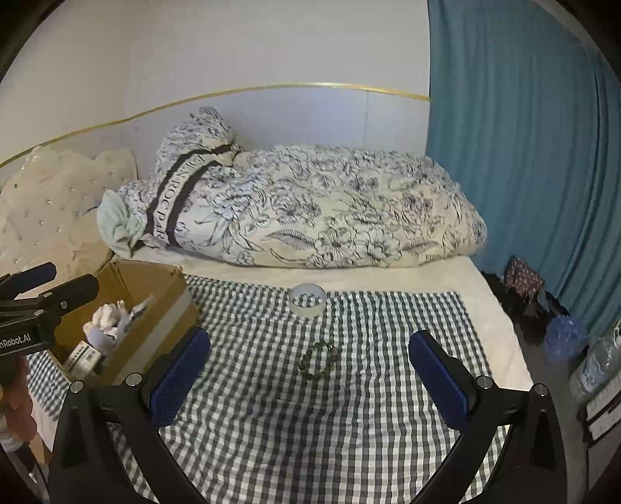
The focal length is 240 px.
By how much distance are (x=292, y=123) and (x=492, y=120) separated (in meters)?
1.170

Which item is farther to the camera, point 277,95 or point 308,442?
point 277,95

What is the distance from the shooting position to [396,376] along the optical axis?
36.2 cm

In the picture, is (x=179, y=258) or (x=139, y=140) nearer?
(x=179, y=258)

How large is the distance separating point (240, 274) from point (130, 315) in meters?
0.317

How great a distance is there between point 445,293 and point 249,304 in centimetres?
46.9

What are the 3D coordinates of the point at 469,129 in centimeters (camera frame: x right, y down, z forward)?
(89.3, -73.6, 97.3)

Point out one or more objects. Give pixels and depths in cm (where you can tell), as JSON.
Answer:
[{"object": "cardboard box", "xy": [163, 306], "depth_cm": 32.5}, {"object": "rolled flowered quilt", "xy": [311, 208], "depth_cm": 63.6}, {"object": "checked cloth", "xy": [349, 426], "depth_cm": 29.0}, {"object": "teal curtain", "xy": [524, 156]}, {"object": "bead bracelet", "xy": [316, 361]}]

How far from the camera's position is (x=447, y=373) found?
0.070 m

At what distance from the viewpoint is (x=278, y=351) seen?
42.1 centimetres

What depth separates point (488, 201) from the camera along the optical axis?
117.1 centimetres

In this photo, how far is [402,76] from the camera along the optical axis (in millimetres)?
891

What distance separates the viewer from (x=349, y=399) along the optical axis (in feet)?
1.087

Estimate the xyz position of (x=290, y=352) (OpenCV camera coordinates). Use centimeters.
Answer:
(-3.7, 17.1, 41.9)

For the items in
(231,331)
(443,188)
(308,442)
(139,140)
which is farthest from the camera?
(139,140)

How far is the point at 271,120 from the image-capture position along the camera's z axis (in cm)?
113.4

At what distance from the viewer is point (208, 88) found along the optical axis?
106.3 cm

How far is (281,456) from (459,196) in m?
0.877
